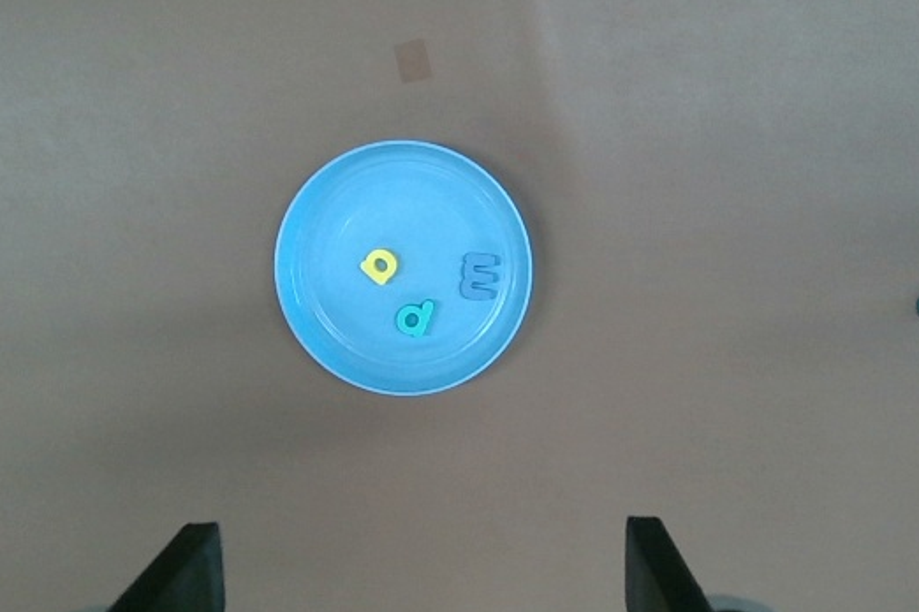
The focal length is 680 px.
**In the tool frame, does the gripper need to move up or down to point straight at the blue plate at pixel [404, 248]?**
up

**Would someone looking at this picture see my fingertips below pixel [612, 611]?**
no

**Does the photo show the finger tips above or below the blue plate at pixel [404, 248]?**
below

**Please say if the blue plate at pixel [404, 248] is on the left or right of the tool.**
left

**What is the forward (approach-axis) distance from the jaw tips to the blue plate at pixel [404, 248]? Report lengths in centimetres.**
38.1

